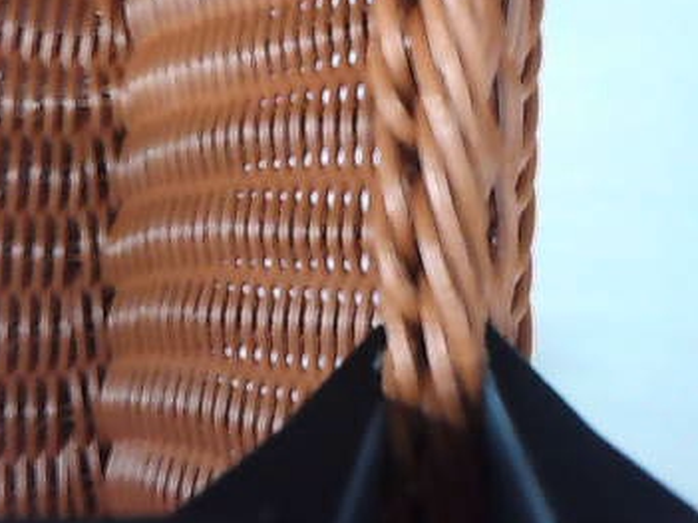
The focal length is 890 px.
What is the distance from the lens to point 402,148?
0.386ft

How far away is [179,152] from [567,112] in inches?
7.05

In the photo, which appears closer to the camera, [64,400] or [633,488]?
[633,488]

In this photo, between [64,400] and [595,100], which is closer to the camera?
[64,400]

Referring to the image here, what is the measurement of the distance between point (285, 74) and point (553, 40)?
19.5 cm

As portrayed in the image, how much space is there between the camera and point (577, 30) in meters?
0.367

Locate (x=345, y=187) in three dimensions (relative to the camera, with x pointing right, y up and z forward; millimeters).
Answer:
(-1, 16, 199)

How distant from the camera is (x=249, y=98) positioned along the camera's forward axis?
223 mm

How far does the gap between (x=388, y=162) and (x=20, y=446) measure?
7.06 inches

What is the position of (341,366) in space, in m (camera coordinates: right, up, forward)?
(-0.001, -0.013, 0.116)

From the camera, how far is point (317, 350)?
0.204 metres

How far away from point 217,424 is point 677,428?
159 millimetres

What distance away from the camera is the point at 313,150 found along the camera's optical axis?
0.680 ft

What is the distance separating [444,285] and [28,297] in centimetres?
17.7

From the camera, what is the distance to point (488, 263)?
0.118m

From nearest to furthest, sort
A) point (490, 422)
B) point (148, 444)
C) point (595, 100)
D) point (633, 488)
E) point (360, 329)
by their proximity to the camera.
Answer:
point (633, 488)
point (490, 422)
point (360, 329)
point (148, 444)
point (595, 100)

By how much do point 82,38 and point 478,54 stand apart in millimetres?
179

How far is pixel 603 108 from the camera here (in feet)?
1.147

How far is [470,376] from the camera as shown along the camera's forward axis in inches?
4.47

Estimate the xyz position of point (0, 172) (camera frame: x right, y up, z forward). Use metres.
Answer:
(-0.095, 0.025, 0.255)

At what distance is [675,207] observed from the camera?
0.321 m

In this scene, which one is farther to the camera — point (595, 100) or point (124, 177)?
point (595, 100)

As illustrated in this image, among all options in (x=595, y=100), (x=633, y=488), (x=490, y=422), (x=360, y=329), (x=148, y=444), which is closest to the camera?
(x=633, y=488)
